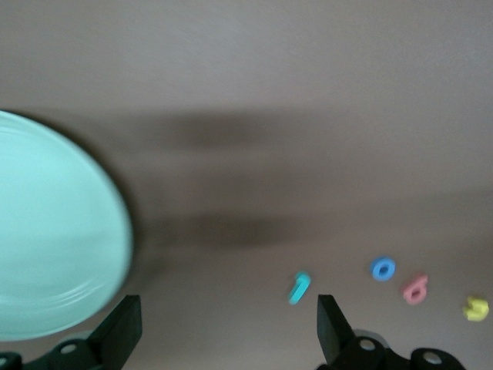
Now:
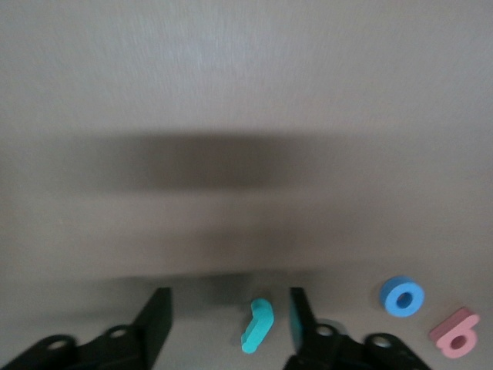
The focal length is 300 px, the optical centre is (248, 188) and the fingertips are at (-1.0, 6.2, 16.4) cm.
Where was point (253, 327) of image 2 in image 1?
[296, 289]
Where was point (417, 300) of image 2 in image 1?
[391, 269]
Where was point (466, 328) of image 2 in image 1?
[420, 285]
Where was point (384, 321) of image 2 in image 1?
[372, 283]
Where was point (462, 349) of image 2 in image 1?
[418, 299]
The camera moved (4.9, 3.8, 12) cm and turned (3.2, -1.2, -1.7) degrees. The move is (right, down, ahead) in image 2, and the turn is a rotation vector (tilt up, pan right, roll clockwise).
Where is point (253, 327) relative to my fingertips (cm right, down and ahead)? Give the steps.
Same point in image 1: (296, 289)
Lens distortion: small
With the camera's turn undone = (296, 289) rotated by (-3.2, 1.2, 1.7) degrees = (300, 310)
Shift in x = 300 - 253 = 47 px
Pixels from centre = 300 - 248 = 52 px
Depth = (focal length * move right - pixels from centre * move ahead) / shift = (300 * 4.9 - 52 * 12) / 47 = (1470 - 624) / 47 = 846 / 47 = 18.0 cm
Right of the camera = (x - centre x) * depth / focal length = (253 - 248) * 18.0 / 300 = 0.3 cm
Down from the camera = (y - centre y) * depth / focal length = (327 - 188) * 18.0 / 300 = 8.3 cm
From the fingertips = (right, down, depth) - fingertips = (0.3, 8.3, 18.0) - (-1.0, 6.2, 16.4) = (1.3, 2.1, 1.6) cm
Between the fingers? no
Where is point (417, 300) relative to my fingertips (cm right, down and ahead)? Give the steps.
Same point in image 1: (391, 269)
Lens distortion: small
With the camera's turn undone = (391, 269) rotated by (-3.2, 1.2, 1.7) degrees = (399, 293)
Shift in x = 399 - 417 = -18 px
Pixels from centre = 399 - 248 = 151 px
Depth = (focal length * move right - pixels from centre * move ahead) / shift = (300 * 4.9 - 151 * 12) / (-18) = (1470 - 1812) / (-18) = -342 / (-18) = 19.0 cm
Right of the camera: about 10.9 cm
Down from the camera: about 7.1 cm
From the fingertips = (right, down, depth) - fingertips = (10.9, 7.1, 19.0) - (-1.0, 6.2, 16.4) = (11.9, 0.9, 2.6) cm
Between the fingers? no
